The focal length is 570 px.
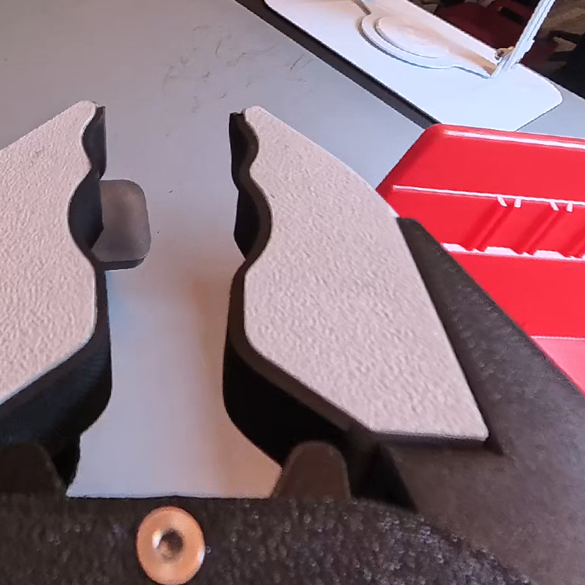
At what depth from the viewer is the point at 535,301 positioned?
28.2 cm

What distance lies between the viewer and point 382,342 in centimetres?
8.0

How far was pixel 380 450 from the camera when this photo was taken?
0.07m

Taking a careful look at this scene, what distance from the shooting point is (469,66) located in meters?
0.47

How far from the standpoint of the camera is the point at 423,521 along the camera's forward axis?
0.202 ft

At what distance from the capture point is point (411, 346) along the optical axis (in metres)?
0.08

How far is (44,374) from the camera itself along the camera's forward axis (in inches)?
2.67

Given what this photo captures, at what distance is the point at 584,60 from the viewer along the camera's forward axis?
199.0 cm
